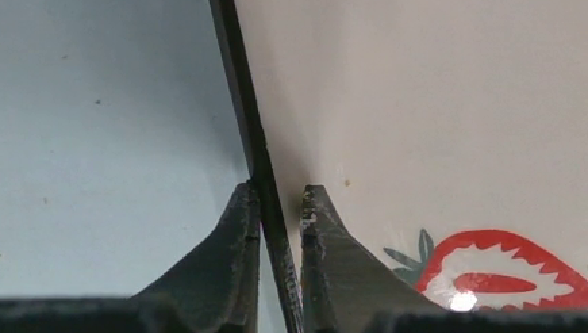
nearer to lens (the spot at (326, 230) / the spot at (300, 138)) = The spot at (326, 230).
sensor-to-spot at (72, 252) distance = 16.5 cm.
distance camera to the spot at (556, 228) = 17.2 cm.
the spot at (556, 228) distance from the spot at (185, 140) = 11.0 cm.
the spot at (72, 252) → the spot at (300, 138) length = 7.2 cm.
distance the spot at (326, 230) to the spot at (368, 0) = 6.0 cm.
the spot at (185, 140) distance from viewpoint = 15.3 cm.
